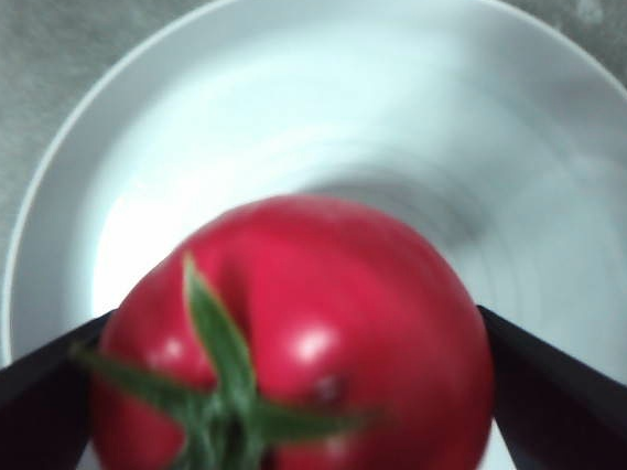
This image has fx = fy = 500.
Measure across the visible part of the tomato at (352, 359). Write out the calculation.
Real size ≈ 5.9 cm
Opposite edges: (185, 240), (481, 451)
Size in the image = √((481 - 185)² + (451 - 240)²) = 364 px
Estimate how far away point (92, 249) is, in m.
0.147
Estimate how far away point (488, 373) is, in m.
0.086
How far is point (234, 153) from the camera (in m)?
0.146
